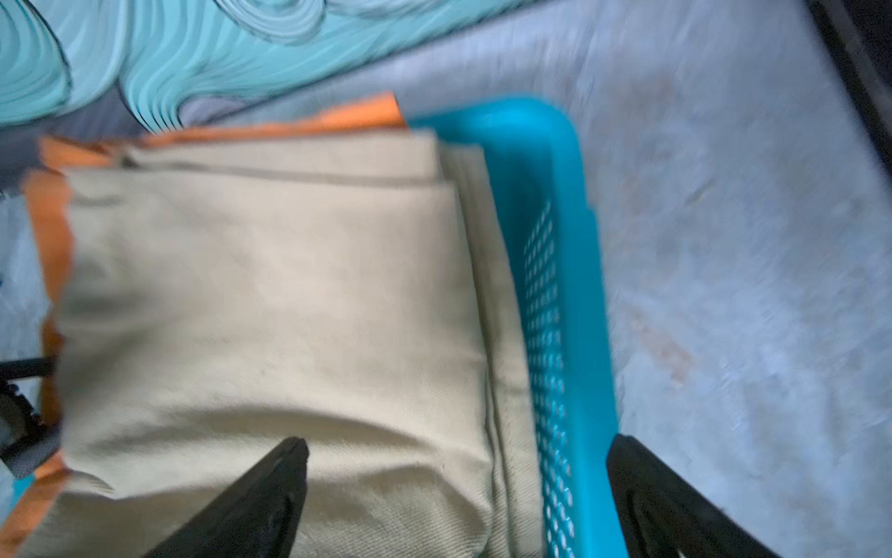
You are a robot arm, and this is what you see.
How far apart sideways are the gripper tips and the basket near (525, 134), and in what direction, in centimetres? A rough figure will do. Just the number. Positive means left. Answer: -4
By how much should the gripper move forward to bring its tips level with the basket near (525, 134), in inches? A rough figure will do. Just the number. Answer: 4
